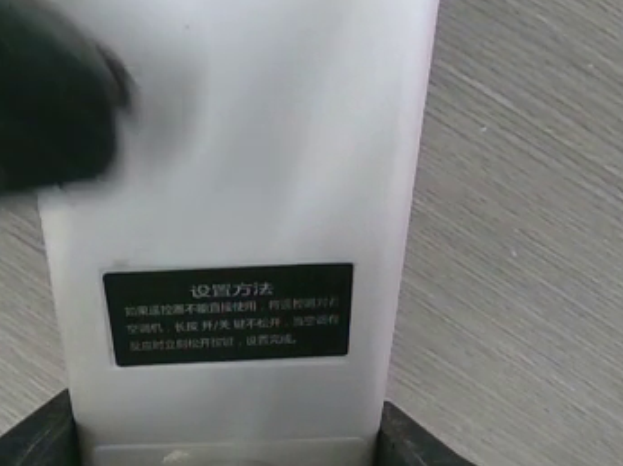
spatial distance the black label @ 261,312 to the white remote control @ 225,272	0.9 centimeters.
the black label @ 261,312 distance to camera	10.6 centimeters.
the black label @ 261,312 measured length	3.6 centimeters.
